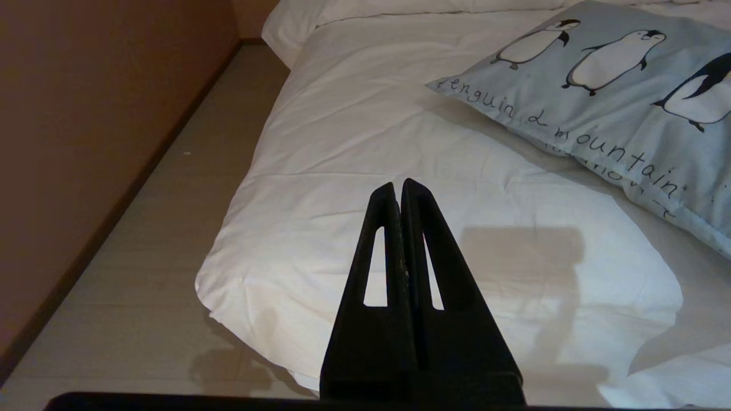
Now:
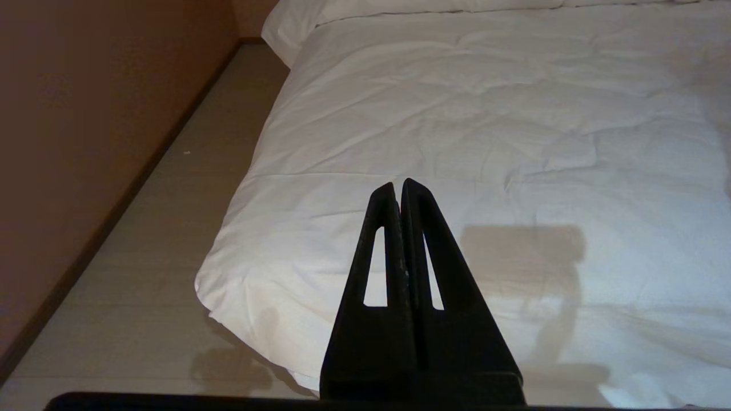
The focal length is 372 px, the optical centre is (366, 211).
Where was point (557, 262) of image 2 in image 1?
[556, 262]
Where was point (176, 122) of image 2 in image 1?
[176, 122]
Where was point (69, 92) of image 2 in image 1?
[69, 93]
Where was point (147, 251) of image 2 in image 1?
[147, 251]
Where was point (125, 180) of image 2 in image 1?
[126, 180]
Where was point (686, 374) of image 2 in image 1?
[685, 374]
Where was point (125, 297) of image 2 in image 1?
[125, 297]
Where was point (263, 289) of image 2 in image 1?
[263, 289]
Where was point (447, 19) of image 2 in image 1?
[447, 19]
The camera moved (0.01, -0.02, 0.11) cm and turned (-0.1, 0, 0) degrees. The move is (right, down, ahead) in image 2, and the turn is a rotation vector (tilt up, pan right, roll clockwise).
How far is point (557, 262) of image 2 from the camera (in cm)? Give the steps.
Same point in image 1: (556, 262)
Lens distortion: small
Without the rotation = (556, 262) rotated by (0.1, 0, 0) degrees = (556, 261)
Shift in x = 556 − 557 = -1 px, too small to triangulate
Estimated depth ≈ 43.2 cm
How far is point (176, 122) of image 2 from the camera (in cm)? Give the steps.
Same point in image 1: (176, 122)
Lens distortion: small
Without the rotation = (176, 122) rotated by (0.1, 0, 0) degrees = (176, 121)
Shift in y = 121 − 122 = -1 px, too small to triangulate
Estimated depth ≈ 165.1 cm
